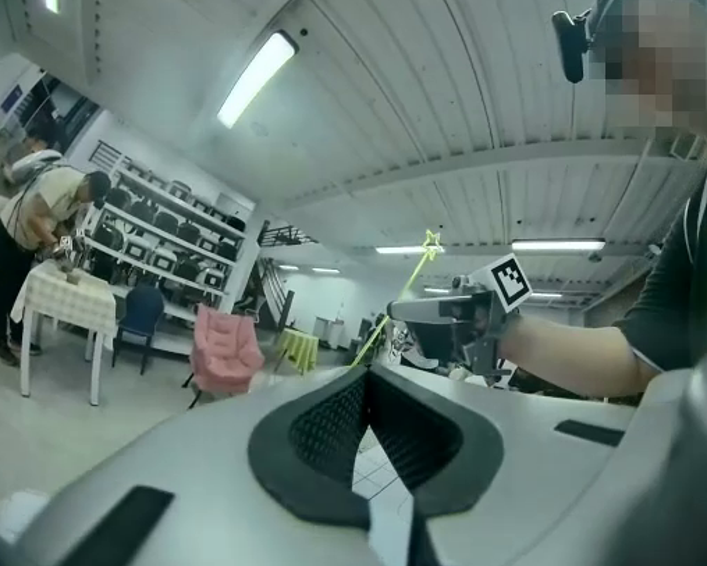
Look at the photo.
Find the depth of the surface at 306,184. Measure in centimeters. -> about 295.7 cm
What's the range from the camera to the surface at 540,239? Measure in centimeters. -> about 206.7 cm
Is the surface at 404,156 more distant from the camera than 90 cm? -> yes
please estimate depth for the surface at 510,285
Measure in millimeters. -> about 244 mm
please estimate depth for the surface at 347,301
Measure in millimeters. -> about 5397 mm
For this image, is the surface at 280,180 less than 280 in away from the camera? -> yes
